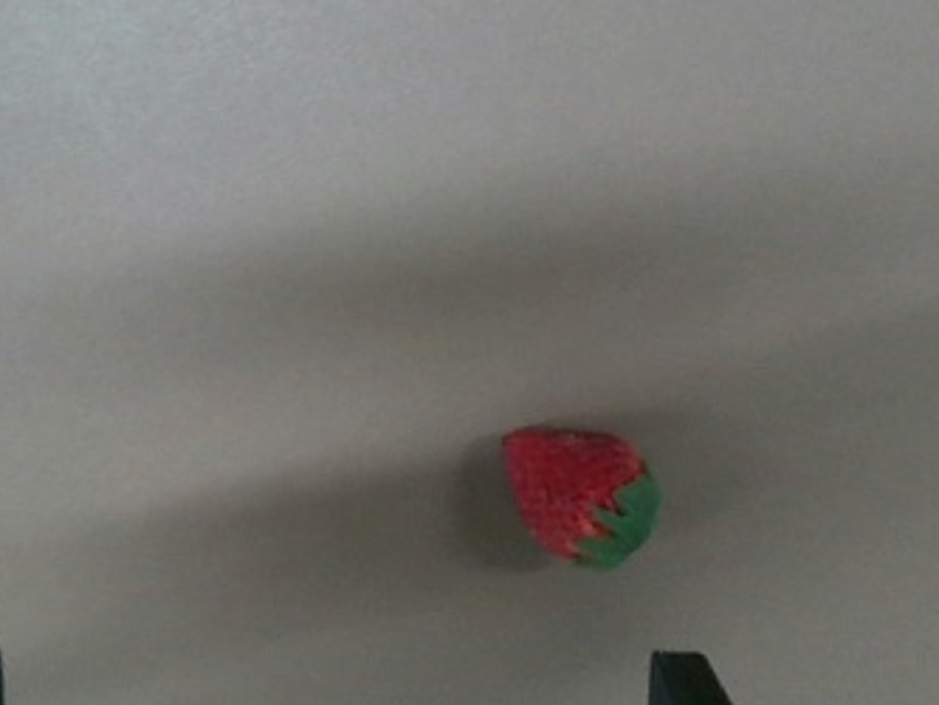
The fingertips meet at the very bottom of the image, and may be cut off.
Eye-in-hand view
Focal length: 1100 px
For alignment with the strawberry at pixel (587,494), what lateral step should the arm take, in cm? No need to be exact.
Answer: Should be 5 cm to the right.
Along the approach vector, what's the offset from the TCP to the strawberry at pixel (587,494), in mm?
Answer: 75 mm ahead.
